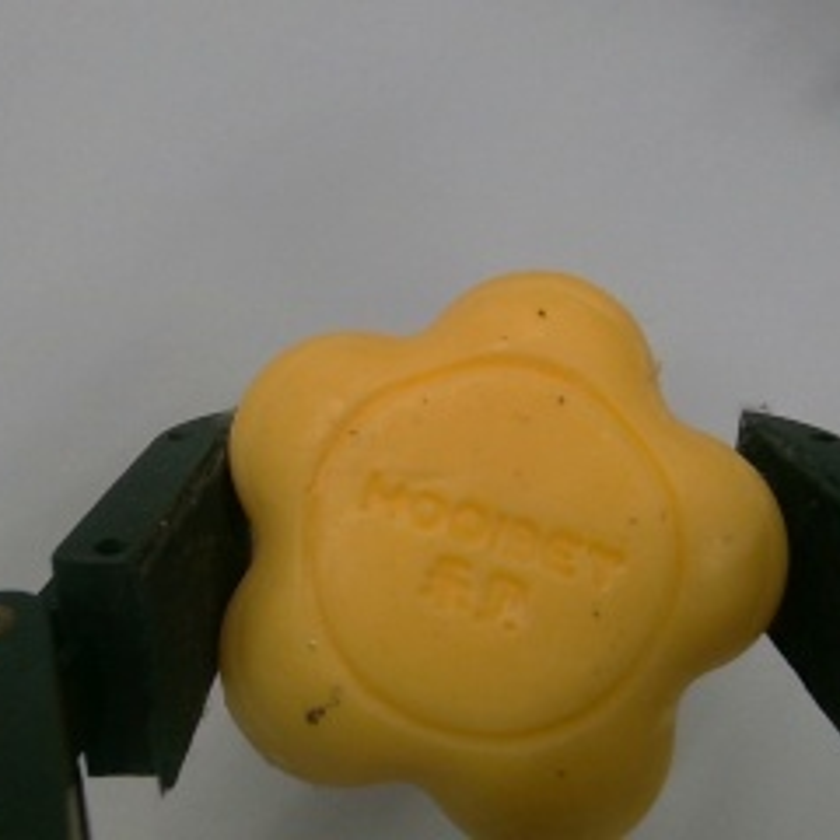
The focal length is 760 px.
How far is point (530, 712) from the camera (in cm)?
7.0
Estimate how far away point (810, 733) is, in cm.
13.6
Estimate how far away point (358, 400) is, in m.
0.076
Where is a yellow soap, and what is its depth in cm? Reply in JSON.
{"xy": [519, 565], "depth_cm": 7.1}
